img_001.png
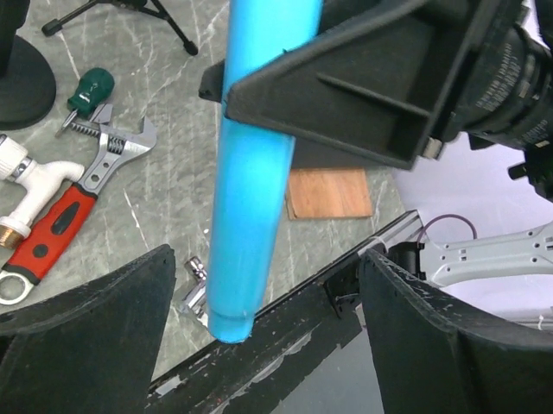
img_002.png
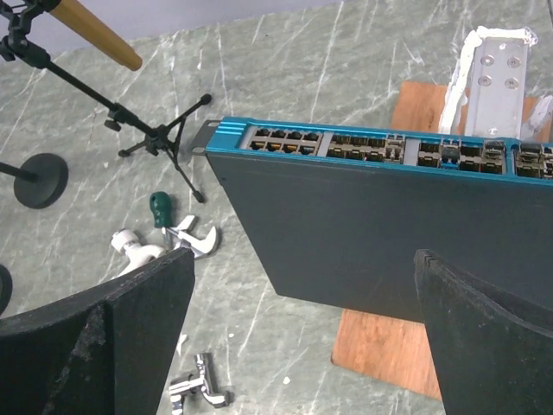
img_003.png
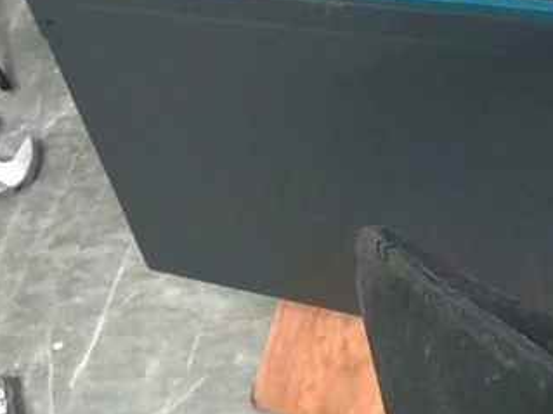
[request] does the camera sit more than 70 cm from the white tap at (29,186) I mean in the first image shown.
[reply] no
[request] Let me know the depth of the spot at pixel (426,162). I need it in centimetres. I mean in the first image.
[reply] Close to 83.2 cm.
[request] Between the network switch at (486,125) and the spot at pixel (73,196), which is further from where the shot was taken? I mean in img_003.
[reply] The spot at pixel (73,196), it's more distant.
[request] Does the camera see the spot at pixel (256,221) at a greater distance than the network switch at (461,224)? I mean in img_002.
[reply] yes
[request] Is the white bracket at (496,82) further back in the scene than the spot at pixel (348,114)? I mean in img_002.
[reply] no
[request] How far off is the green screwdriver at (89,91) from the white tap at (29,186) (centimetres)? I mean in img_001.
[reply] Straight line: 12.5 cm.
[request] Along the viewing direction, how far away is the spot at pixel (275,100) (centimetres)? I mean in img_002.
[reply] Depth: 65.2 cm.
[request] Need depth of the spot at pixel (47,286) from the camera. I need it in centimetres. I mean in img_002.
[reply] The spot at pixel (47,286) sits about 70.4 cm away.
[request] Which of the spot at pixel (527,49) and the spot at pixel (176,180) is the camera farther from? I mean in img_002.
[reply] That would be the spot at pixel (176,180).
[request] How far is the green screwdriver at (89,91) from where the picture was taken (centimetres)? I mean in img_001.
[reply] About 41.9 cm.
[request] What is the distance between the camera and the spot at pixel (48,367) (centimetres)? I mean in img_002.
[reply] Depth: 7.6 cm.
